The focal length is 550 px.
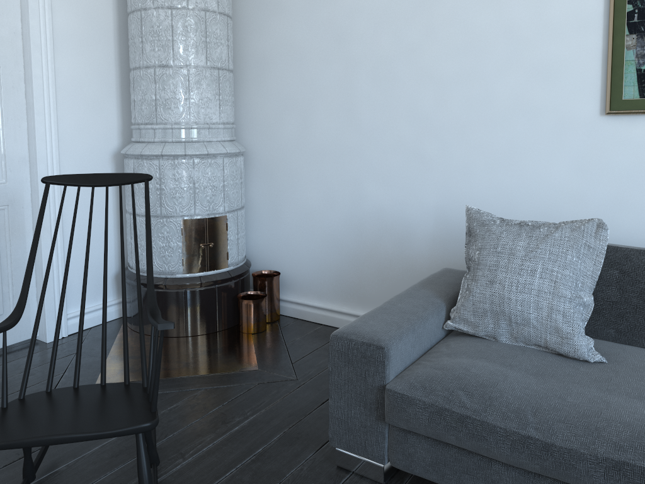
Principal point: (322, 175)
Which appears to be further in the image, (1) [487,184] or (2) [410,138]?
(2) [410,138]

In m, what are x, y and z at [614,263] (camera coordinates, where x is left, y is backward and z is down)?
(-1.09, -2.06, 0.32)

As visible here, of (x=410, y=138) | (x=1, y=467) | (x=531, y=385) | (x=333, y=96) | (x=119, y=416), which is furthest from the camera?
(x=333, y=96)

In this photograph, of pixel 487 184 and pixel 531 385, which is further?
pixel 487 184

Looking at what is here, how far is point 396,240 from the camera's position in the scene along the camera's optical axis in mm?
3000

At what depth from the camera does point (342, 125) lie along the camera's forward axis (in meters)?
3.13

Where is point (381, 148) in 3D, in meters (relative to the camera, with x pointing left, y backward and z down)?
(-0.32, -3.01, -0.15)

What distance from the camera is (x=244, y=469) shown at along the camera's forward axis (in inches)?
75.4

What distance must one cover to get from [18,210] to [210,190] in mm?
1011

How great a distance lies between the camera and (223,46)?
3209 millimetres

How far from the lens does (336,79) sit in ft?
10.3

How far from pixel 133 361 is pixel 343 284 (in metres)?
1.19

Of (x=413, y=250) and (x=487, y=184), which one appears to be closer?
(x=487, y=184)

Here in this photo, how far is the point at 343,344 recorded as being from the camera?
6.05 feet

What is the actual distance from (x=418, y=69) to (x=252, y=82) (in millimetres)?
1119

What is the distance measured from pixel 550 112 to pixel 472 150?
40 centimetres

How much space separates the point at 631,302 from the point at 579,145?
75 centimetres

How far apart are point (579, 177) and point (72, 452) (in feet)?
7.65

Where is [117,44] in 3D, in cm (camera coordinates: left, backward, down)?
(124, -336, -79)

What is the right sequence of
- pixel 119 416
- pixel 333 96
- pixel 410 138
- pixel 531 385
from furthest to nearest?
pixel 333 96 → pixel 410 138 → pixel 531 385 → pixel 119 416

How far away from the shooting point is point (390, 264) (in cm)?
303

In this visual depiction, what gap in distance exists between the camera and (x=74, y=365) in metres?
2.76

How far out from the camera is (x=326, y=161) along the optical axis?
321 centimetres
